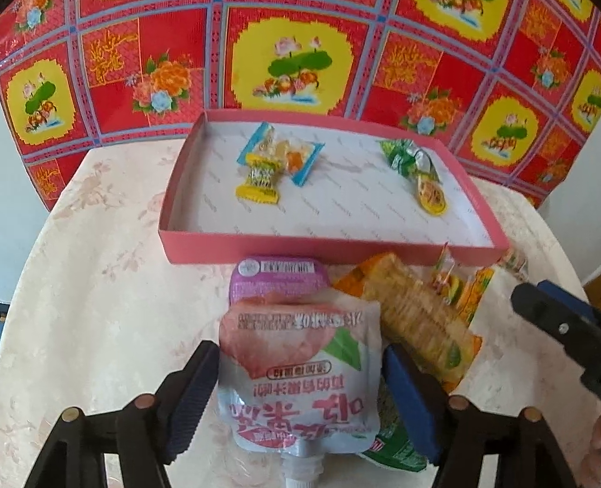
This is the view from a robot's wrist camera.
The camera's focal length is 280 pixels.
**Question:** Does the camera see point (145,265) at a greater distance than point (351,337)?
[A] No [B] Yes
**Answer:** B

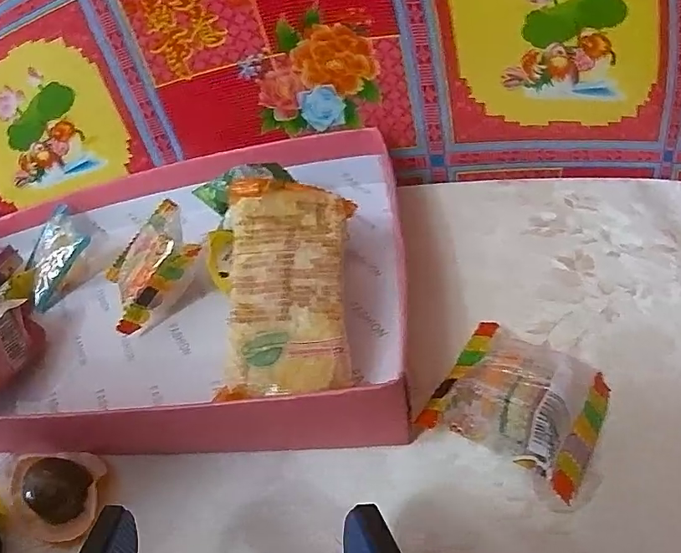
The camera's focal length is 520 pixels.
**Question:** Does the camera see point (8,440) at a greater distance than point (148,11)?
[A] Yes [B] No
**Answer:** B

